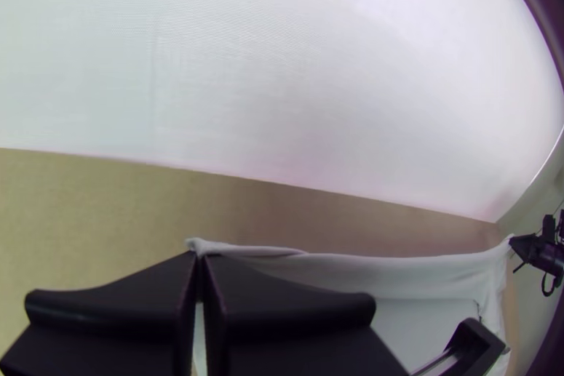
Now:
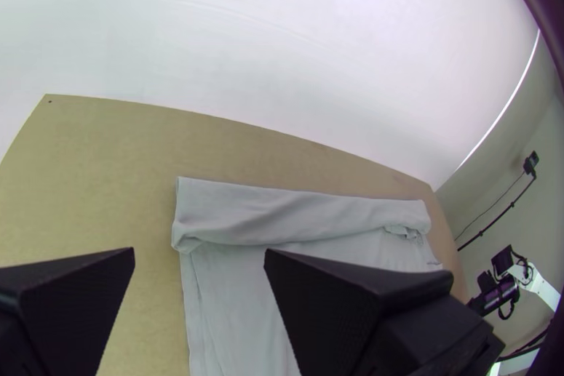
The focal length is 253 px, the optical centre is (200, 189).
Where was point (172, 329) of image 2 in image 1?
out of view
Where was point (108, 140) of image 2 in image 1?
[69, 261]
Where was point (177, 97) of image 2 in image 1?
[209, 146]
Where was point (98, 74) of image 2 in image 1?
[53, 112]
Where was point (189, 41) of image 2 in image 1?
[228, 28]
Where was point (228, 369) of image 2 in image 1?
out of view
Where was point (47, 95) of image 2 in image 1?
out of view
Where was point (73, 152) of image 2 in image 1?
[11, 288]
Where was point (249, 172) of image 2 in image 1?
hidden
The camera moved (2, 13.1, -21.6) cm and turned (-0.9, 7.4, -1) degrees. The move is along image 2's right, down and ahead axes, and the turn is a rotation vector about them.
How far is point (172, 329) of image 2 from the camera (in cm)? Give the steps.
In image 1: out of view, so can't triangulate
Depth by eye ≈ 24.1 cm
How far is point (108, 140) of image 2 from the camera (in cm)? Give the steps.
In image 1: (69, 261)
Lens distortion: too large to triangulate
Depth by eye ≈ 37.6 cm
